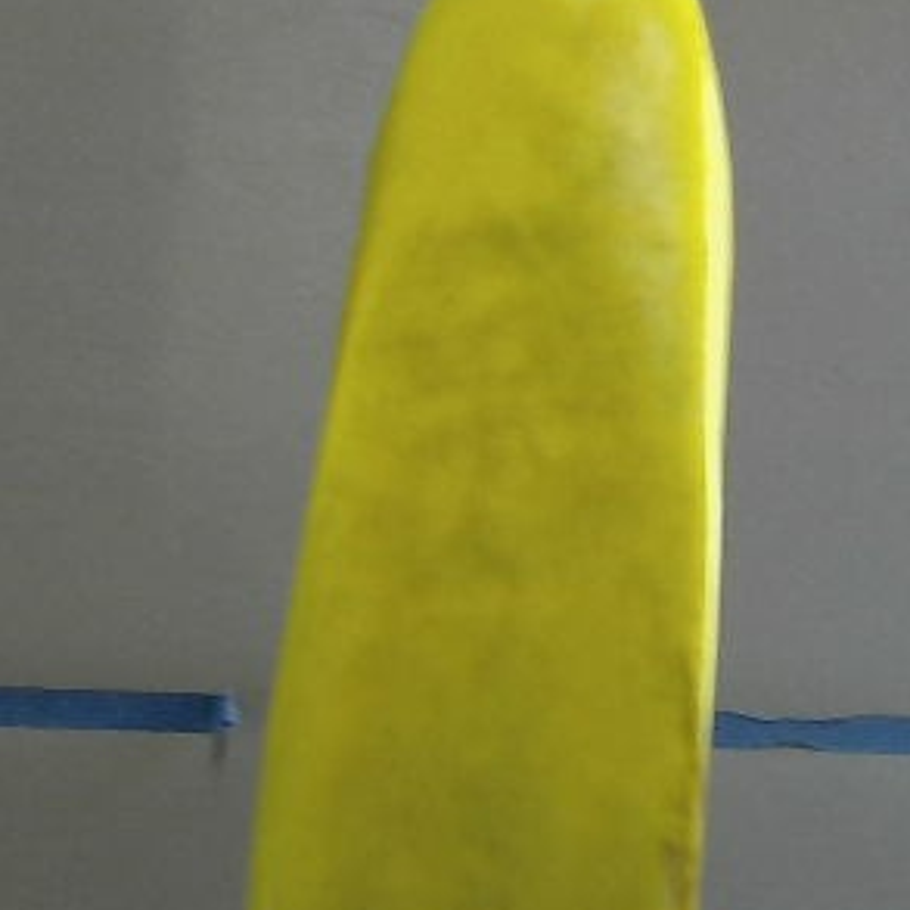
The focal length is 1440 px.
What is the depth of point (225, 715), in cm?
36.4
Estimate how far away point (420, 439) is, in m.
0.12
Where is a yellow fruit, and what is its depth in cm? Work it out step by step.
Position in the image: (473, 864)
Edges: (303, 564), (715, 596)
Size in the image = √((715 - 303)² + (596 - 564)²) = 413 px
Physical size ≈ 3.4 cm
Depth = focal length · physical size / size in the image = 1440 · 3.4 / 413 = 11.9 cm
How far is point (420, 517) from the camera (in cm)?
11.5
